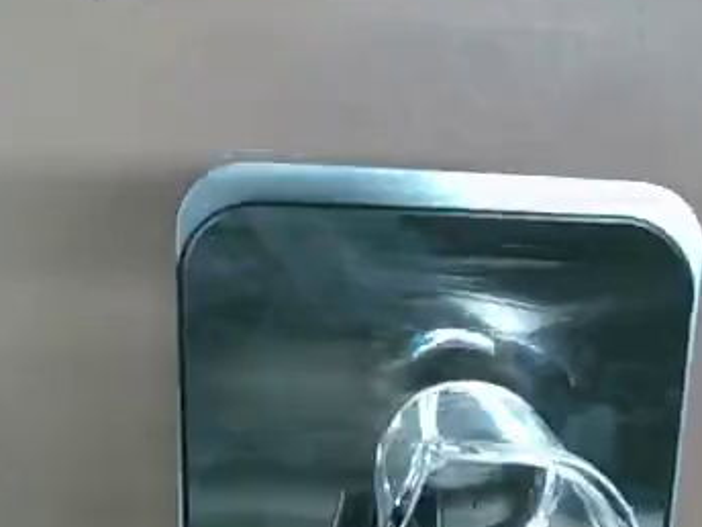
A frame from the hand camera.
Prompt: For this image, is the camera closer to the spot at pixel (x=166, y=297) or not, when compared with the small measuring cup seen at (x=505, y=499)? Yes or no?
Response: No.

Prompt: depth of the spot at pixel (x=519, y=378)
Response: Approx. 21.4 centimetres.

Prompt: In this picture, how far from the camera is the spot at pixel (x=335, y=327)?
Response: Approx. 21.7 centimetres.

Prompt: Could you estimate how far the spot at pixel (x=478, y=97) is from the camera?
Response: Approx. 22.8 centimetres.

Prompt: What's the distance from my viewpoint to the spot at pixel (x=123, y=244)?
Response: Approx. 24.6 centimetres.

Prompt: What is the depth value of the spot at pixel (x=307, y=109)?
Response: Approx. 23.3 centimetres.

